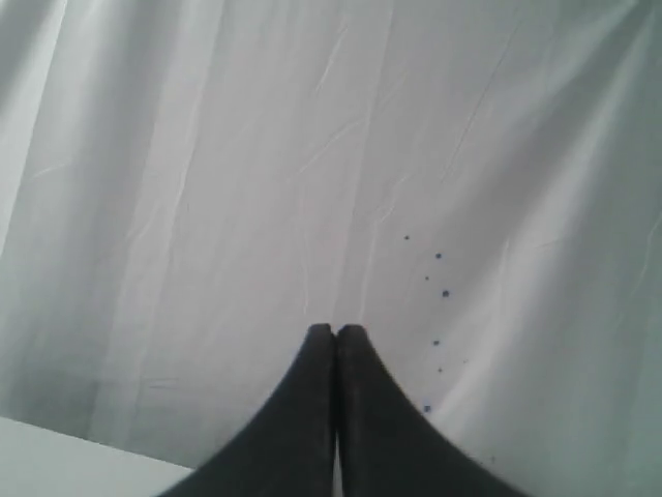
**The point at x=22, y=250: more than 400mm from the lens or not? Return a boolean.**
True

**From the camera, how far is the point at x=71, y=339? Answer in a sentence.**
The z-distance from the camera to the point at x=71, y=339 is 804mm.

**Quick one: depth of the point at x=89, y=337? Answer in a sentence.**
Looking through the camera, the point at x=89, y=337 is about 805mm away.

